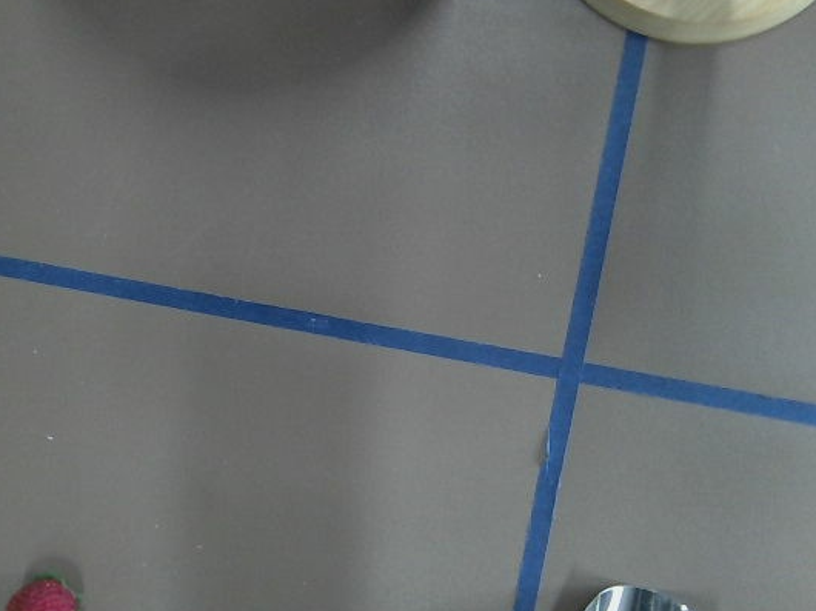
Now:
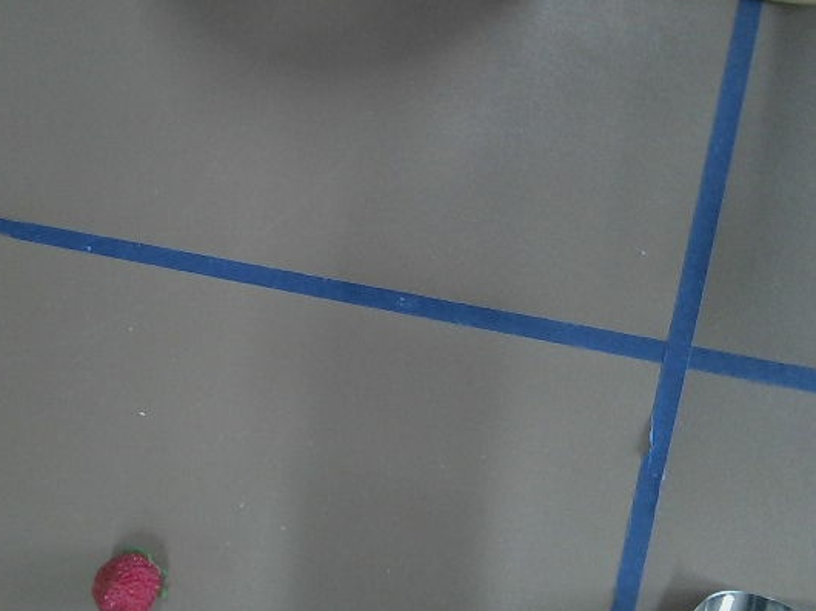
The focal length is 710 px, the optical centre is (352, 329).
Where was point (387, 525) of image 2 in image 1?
[302, 540]
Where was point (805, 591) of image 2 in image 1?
[685, 583]
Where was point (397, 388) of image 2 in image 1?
[311, 407]
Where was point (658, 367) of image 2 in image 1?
[553, 382]
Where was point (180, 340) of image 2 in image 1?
[89, 363]
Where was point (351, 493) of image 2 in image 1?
[267, 510]
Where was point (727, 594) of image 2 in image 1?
[616, 589]
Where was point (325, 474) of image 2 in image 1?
[241, 493]
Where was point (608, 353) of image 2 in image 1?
[509, 370]
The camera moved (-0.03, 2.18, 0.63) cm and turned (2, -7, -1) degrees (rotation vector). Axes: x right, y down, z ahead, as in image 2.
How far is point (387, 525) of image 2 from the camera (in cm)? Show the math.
In image 1: (302, 540)
Lens distortion: small
With the camera's turn undone = (302, 540) rotated by (-2, 7, 1) degrees = (385, 567)
Parallax in y = 567 - 525 = 42 px
Pixels from centre = 567 - 329 = 238 px
Depth = (focal length * move down - pixels from centre * move ahead) / parallax = (710 * 2.18 - 238 * 0.63) / 42 = (1547.8 - 149.94) / 42 = 1397.86 / 42 = 33.3 cm
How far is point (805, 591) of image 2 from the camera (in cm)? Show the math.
In image 1: (685, 583)
Lens distortion: small
With the camera's turn undone = (685, 583) rotated by (-2, 7, 1) degrees = (798, 637)
Parallax in y = 637 - 591 = 46 px
Pixels from centre = 637 - 329 = 308 px
Depth = (focal length * move down - pixels from centre * move ahead) / parallax = (710 * 2.18 - 308 * 0.63) / 46 = (1547.8 - 194.04) / 46 = 1353.76 / 46 = 29.4 cm
